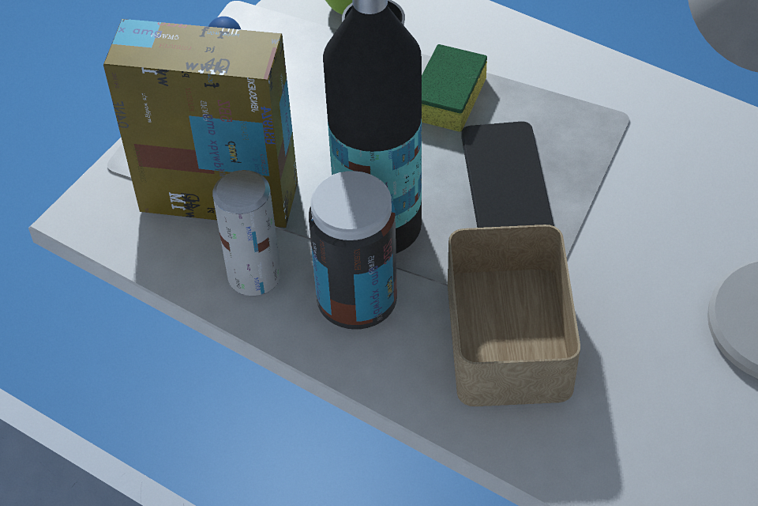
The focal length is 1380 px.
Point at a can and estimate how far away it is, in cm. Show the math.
Pixel: (247, 232)
Opposite edges: (220, 237), (275, 228)
Span in the image = √((275 - 220)² + (237 - 228)²) = 56 px
Real span ≈ 5.2 cm
Depth = focal length × real span / span in the image = 1380 × 5.2 / 56 = 128.1 cm
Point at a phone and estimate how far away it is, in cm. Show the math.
Pixel: (505, 175)
Opposite edges: (470, 183), (540, 170)
Span in the image = √((540 - 470)² + (183 - 170)²) = 71 px
Real span ≈ 7.6 cm
Depth = focal length × real span / span in the image = 1380 × 7.6 / 71 = 147.7 cm
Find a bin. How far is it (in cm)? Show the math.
Pixel: (512, 315)
Opposite edges: (506, 226), (521, 403)
Span in the image = √((521 - 506)² + (403 - 226)²) = 178 px
Real span ≈ 17.2 cm
Depth = focal length × real span / span in the image = 1380 × 17.2 / 178 = 133.3 cm
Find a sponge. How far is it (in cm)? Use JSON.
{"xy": [452, 86], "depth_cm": 148.1}
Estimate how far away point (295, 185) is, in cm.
143.6
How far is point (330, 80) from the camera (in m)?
1.219
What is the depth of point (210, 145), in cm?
132.8
